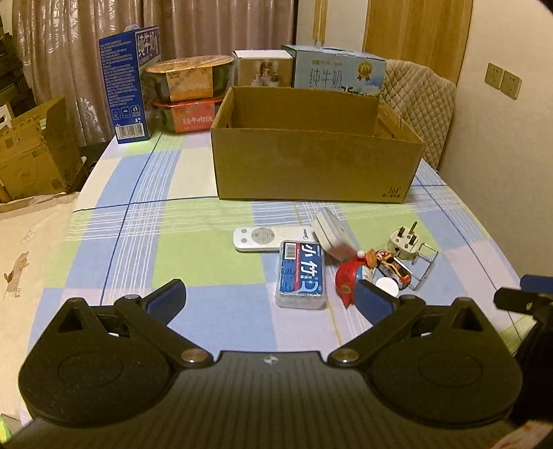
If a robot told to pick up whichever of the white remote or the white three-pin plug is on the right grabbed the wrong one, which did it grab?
the white remote

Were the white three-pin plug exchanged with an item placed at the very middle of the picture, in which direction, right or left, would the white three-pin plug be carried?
left

